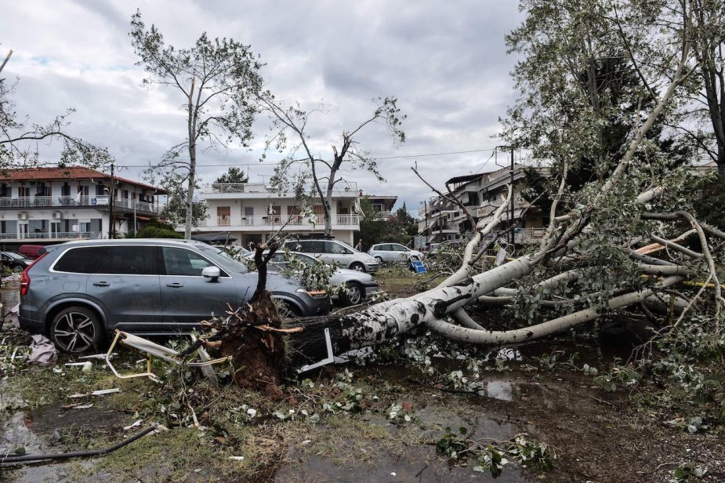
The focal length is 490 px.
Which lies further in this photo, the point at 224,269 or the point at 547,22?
the point at 547,22

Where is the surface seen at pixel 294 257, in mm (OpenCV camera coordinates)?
(-989, 233, 7094)

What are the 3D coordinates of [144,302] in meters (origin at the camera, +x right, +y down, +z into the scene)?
(-2.93, 0.82, 6.58)

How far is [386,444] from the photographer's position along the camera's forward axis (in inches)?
149

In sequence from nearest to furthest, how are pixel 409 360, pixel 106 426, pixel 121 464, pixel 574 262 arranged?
pixel 121 464 < pixel 106 426 < pixel 409 360 < pixel 574 262

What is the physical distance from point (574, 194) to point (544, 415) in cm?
411

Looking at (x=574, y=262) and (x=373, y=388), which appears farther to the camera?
(x=574, y=262)

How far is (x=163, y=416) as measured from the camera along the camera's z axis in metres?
4.23

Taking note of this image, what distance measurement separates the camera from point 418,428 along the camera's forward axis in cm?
411

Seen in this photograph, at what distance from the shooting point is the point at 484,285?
22.5 feet

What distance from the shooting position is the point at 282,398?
457 cm

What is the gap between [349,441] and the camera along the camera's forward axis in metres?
3.84

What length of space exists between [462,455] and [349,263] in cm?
1763

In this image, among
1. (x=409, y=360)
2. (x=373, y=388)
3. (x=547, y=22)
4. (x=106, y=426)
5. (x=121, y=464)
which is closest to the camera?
(x=121, y=464)

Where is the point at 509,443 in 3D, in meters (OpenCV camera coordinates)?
(1.11, 1.53, 3.71)

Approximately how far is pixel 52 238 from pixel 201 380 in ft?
177

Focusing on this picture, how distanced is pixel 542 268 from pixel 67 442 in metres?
6.01

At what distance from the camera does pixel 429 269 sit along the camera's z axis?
11805 mm

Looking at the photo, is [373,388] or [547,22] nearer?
[373,388]

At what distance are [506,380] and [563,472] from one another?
2.32 m

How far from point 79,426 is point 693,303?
21.6 ft

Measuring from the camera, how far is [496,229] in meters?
10.7

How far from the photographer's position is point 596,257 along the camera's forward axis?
6.25 metres
